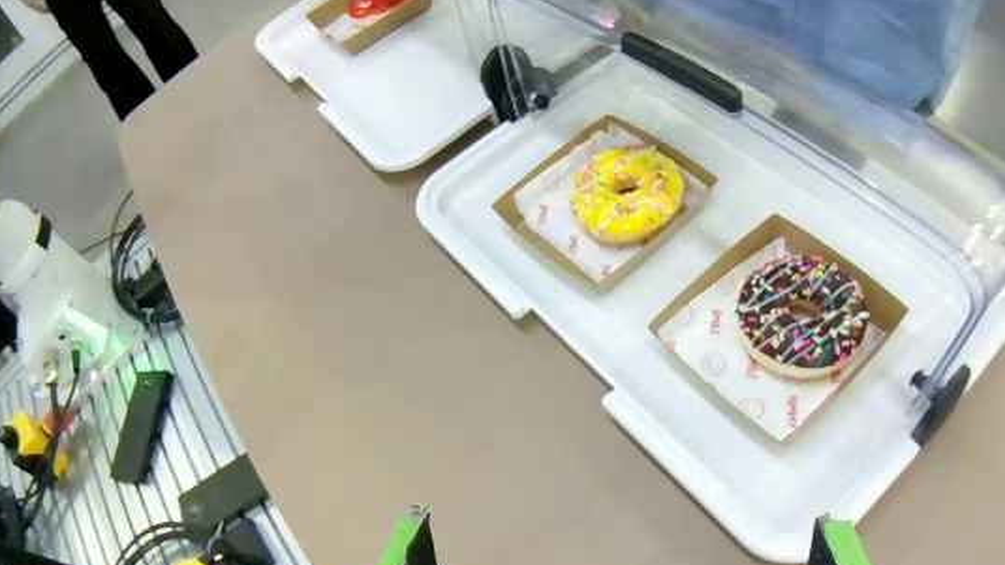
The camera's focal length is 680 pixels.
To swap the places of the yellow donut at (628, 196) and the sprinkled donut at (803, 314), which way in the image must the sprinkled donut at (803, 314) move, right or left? left
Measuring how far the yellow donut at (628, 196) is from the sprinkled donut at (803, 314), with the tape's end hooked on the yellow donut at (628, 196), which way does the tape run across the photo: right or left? right
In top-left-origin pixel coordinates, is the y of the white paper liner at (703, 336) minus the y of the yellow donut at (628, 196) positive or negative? positive
